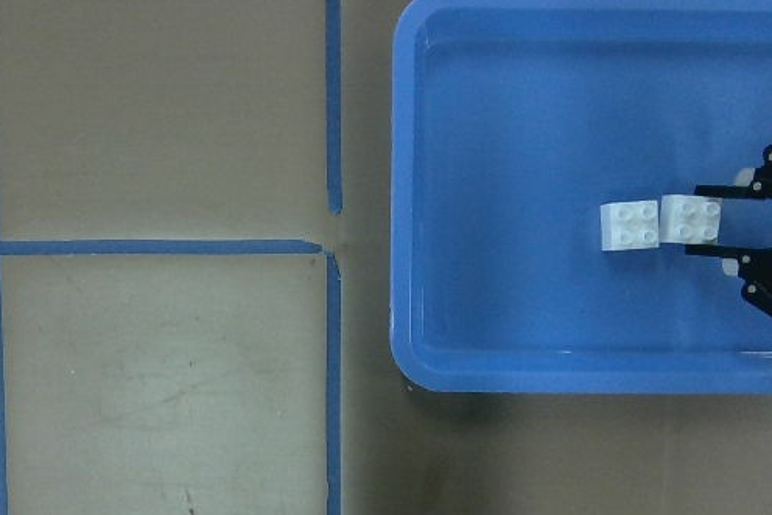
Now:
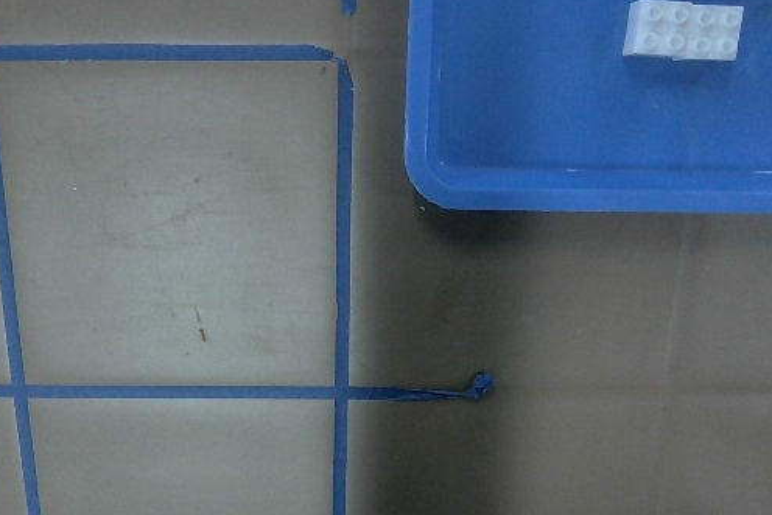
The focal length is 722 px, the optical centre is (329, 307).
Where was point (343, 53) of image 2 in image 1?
[331, 247]
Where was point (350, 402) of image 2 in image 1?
out of view
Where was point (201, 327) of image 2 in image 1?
[191, 507]
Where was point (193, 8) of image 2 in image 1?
[192, 207]
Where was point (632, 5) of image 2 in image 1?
[603, 207]
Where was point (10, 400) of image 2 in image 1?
out of view
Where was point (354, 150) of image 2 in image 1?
[342, 334]
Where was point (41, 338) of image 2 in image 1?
out of view
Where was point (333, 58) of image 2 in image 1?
[322, 251]
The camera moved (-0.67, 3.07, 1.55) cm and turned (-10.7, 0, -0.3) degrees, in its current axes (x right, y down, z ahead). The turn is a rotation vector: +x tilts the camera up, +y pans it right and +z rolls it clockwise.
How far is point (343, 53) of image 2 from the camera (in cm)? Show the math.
In image 1: (331, 247)
Lens distortion: small
With the camera's turn undone = (331, 247) rotated by (10.7, 0, 0.3) degrees = (332, 107)
Disparity in y = 107 - 53 = 54 px
Pixels from centre = 107 - 307 = -200 px
Depth = (focal length * move down - pixels from centre * move ahead) / disparity = (722 * 3.07 - (-200) * 1.55) / 54 = (2216.54 - (-310)) / 54 = 2526.54 / 54 = 46.8 cm
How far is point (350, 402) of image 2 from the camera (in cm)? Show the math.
In image 1: out of view, so can't triangulate
Estimated depth ≈ 53.7 cm
